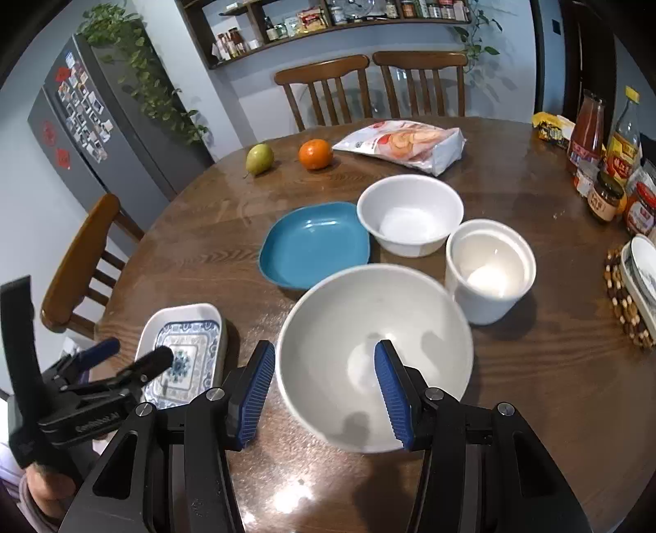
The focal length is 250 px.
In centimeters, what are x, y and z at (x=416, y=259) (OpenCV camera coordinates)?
(9.9, -2.4, 26.4)

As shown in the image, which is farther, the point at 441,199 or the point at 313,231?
the point at 313,231

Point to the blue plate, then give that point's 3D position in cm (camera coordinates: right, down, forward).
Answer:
[316,242], at (-1.2, -4.7, 30.9)

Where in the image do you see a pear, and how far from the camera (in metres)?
(259,158), 0.438 metres

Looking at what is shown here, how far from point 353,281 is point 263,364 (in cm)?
12.3

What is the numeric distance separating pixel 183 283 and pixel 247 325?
15.4cm

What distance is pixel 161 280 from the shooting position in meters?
0.37

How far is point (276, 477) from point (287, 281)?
20.7cm

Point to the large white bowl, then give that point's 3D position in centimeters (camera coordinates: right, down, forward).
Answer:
(410, 304), at (7.1, 1.9, 20.2)

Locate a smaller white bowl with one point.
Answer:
[410, 213]

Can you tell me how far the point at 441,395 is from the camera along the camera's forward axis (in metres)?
0.07

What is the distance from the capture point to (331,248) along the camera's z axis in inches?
11.74

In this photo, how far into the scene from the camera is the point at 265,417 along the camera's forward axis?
20.6 centimetres

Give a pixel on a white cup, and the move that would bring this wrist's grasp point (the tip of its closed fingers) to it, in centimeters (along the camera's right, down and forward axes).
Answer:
(490,267), offset (16.5, -5.1, 8.7)

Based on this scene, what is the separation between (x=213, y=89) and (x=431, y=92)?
1075mm

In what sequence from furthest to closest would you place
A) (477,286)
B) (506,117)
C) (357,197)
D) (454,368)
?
(506,117), (357,197), (477,286), (454,368)

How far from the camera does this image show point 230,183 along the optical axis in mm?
495

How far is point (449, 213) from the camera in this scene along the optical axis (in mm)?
248

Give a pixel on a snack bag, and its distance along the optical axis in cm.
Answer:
[406, 144], 32.3 cm

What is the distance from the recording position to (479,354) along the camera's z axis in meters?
0.19

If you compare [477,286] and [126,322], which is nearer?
[477,286]

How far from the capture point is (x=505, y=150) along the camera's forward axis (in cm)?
34.8

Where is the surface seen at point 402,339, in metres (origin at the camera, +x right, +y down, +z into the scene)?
(0.067, 0.051, 0.211)
